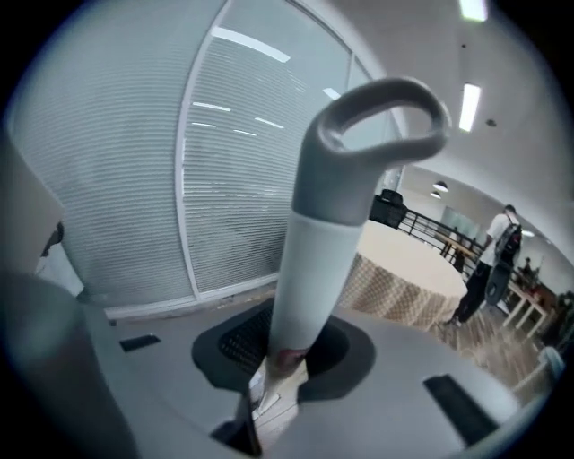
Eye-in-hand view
100 centimetres — is the point at <384, 258> closer than that to the camera? yes
How far back from the lens is the broom near <326, 233>? A rough figure will do. 5 centimetres
what depth is the point at <365, 130> at
A rough figure will do. 116 centimetres
Based on this photo, what's the distance between the point at <344, 140> and the broom near <326, 233>? A rough figure will do. 139 centimetres
